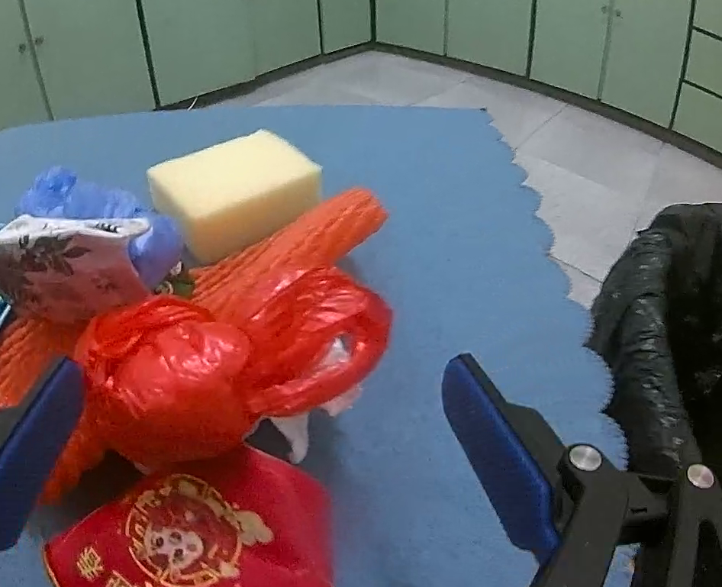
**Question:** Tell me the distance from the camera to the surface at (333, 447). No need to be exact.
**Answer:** 18 cm

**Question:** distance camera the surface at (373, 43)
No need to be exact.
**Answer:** 235 cm

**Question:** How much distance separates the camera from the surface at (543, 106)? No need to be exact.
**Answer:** 180 cm

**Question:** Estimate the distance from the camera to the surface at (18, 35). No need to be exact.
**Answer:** 101 cm

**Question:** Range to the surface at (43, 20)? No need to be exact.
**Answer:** 105 cm

